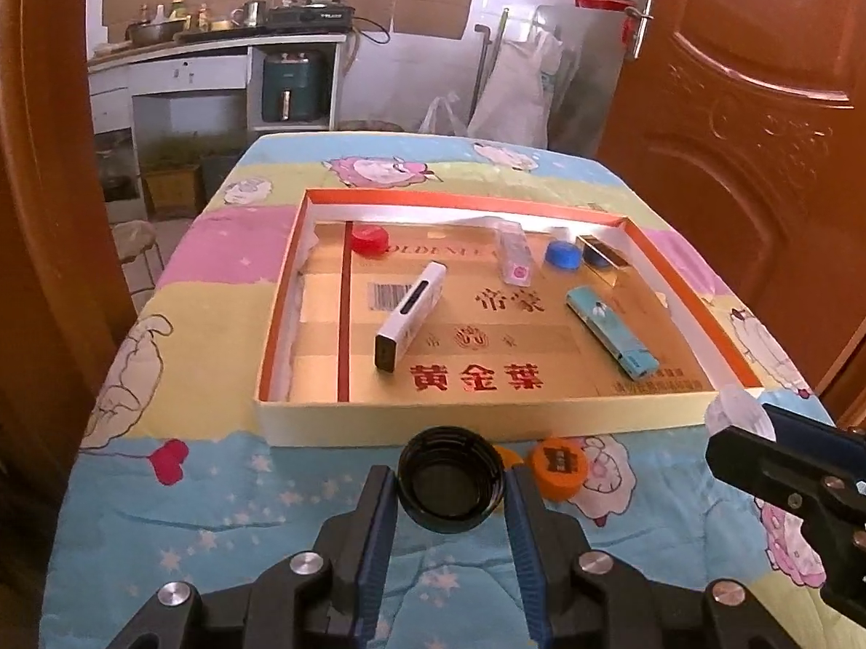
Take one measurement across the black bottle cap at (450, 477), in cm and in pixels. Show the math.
Real size ≈ 3.1 cm
Edges: (450, 426), (450, 533)
Size in the image = 533 - 426 = 107 px
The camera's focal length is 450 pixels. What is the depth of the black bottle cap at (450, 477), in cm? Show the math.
Depth = focal length × real size / size in the image = 450 × 3.1 / 107 = 13.0 cm
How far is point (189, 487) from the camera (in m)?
0.173
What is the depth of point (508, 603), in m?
0.165
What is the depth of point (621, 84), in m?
0.905
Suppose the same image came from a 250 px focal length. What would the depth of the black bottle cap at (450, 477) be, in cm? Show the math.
Depth = focal length × real size / size in the image = 250 × 3.1 / 107 = 7.2 cm
